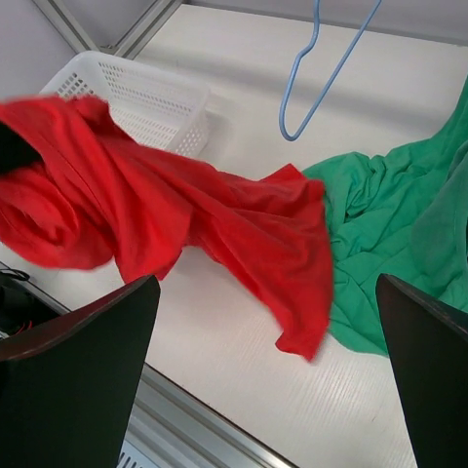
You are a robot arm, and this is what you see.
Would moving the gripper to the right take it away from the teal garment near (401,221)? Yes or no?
no
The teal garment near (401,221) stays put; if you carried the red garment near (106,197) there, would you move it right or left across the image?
right
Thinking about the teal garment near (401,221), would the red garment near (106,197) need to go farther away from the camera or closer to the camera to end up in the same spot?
farther
